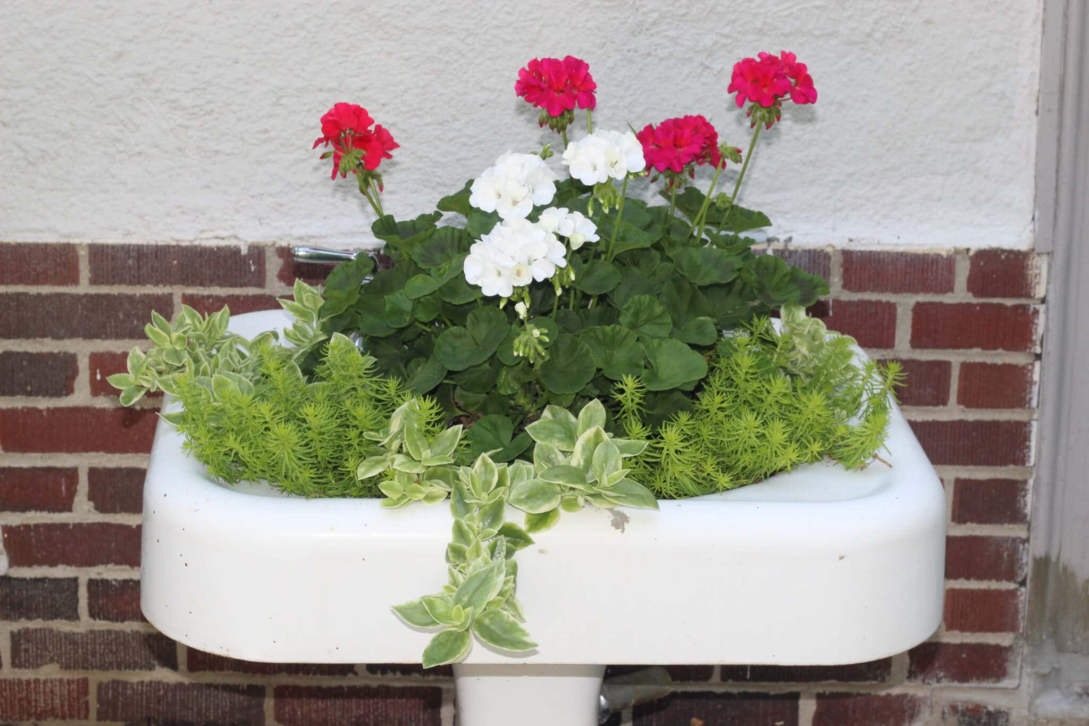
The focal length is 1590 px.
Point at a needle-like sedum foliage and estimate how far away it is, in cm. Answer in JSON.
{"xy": [764, 410], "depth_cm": 152.3}
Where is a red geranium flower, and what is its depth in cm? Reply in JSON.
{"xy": [772, 81], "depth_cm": 156.7}
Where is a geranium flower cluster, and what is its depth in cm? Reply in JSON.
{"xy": [514, 257], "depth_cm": 141.0}
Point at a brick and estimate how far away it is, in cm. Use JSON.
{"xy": [176, 265], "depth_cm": 203.1}
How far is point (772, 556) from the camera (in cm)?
132.8
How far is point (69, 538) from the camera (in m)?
2.14
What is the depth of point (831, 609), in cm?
134.0
